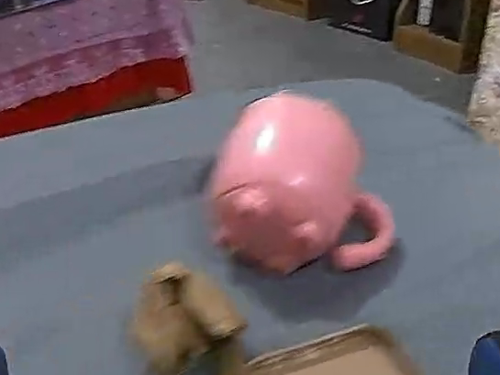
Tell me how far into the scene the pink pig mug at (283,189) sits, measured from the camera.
It's about 26.6 centimeters away.
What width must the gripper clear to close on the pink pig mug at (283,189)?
Roughly 7.6 centimeters.
